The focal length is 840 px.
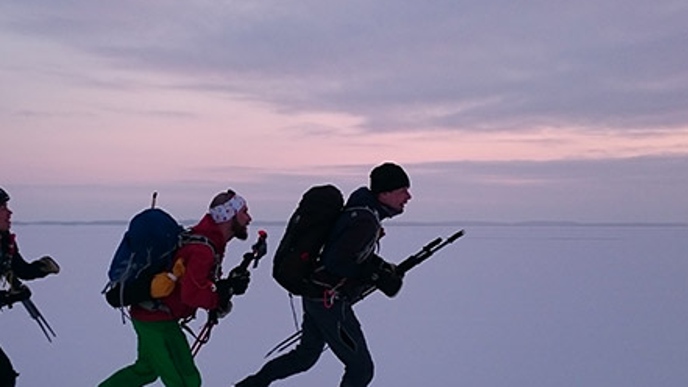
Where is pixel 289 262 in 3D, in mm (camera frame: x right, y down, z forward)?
(-353, 451, 5442)

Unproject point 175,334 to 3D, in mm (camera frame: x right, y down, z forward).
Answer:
(-1038, 872, 5089)

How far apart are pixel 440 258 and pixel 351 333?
2644 centimetres

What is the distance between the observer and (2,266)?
17.3 feet

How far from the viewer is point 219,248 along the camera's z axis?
5114 millimetres

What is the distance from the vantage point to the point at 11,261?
561 cm

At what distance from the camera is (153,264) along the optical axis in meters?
4.97

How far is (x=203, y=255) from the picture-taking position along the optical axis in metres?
4.91

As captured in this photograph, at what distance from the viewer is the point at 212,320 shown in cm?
544

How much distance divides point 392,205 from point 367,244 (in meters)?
0.31

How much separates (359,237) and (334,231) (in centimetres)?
20

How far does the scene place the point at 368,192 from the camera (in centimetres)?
549

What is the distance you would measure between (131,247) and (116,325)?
7.31 m

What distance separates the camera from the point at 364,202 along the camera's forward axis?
5443 millimetres

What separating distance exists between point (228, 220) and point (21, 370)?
4.45m

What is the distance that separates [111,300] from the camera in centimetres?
494

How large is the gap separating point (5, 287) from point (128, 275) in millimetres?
1213

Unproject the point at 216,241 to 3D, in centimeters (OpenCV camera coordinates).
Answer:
(-78, 29, 506)
